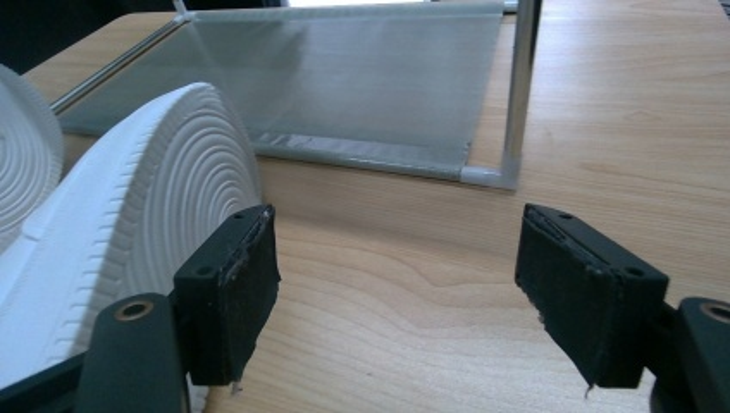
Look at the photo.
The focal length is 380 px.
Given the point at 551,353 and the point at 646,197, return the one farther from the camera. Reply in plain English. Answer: That would be the point at 646,197.
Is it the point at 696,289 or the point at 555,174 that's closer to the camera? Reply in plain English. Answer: The point at 696,289 is in front.
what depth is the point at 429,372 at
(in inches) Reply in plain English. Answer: Estimated at 7 inches.
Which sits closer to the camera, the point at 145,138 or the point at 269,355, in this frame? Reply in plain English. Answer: The point at 145,138 is closer.
